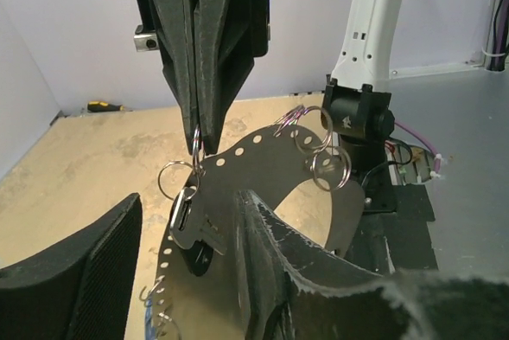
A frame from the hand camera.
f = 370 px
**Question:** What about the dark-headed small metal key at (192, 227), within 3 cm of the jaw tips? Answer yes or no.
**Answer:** yes

